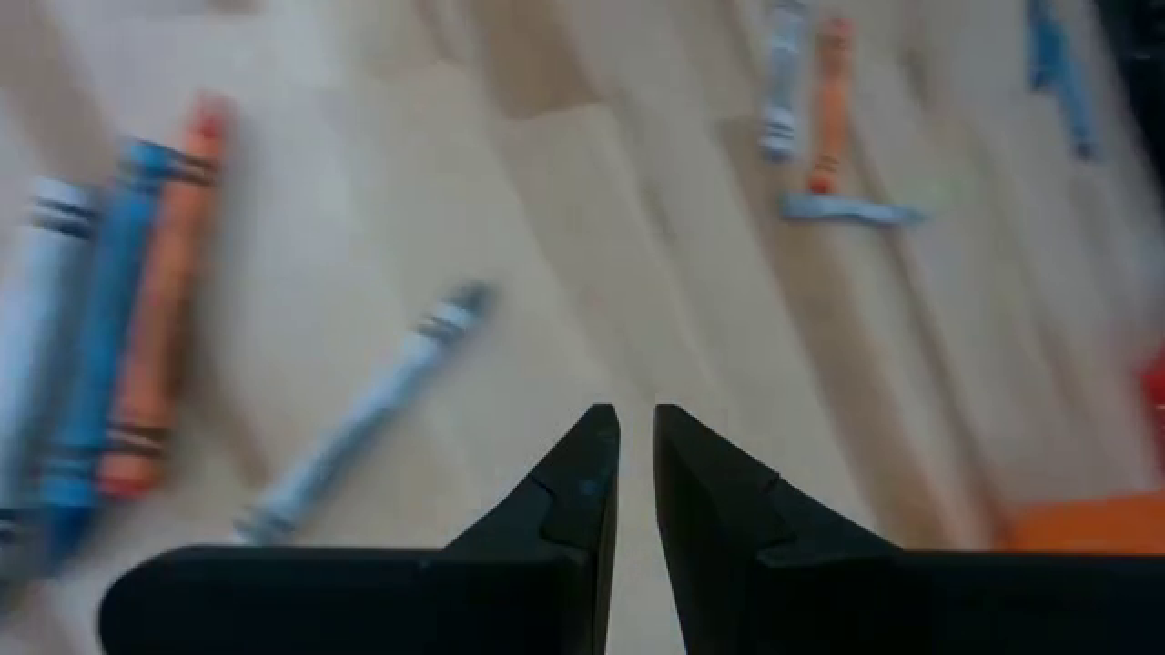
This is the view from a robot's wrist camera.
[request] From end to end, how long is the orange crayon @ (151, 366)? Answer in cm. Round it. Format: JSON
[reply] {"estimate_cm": 9}
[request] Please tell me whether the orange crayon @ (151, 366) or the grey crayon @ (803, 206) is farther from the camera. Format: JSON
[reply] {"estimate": "grey crayon"}
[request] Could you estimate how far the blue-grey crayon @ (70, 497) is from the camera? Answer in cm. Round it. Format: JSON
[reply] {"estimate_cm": 12}
